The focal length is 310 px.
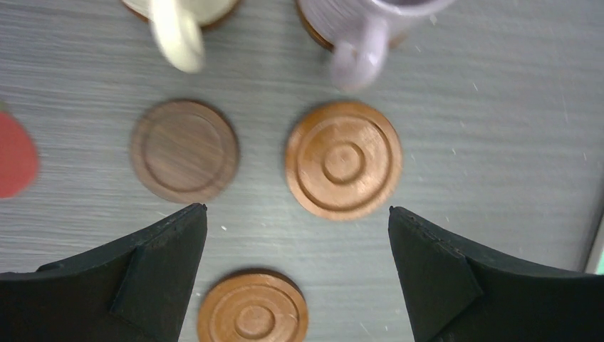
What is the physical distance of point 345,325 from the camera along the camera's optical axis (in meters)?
0.329

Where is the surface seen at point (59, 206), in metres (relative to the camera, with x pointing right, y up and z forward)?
(-0.209, -0.029, 0.263)

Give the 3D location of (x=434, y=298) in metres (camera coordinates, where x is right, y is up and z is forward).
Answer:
(0.042, -0.040, 0.098)

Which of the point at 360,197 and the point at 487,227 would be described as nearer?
the point at 360,197

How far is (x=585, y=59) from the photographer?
0.299m

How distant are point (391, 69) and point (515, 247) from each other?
9.54 inches

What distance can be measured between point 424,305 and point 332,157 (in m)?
0.184

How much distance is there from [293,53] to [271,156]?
0.090 m

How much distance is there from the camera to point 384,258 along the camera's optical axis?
12.49 inches

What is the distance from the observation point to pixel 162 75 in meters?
0.251

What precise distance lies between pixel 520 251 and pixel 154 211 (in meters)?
0.385

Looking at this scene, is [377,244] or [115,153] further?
[377,244]

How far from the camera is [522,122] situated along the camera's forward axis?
0.305 m

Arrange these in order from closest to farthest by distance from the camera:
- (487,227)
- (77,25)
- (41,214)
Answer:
(77,25) → (41,214) → (487,227)

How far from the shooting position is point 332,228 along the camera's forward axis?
30.2 cm

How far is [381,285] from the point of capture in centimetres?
32.4

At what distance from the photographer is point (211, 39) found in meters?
0.251
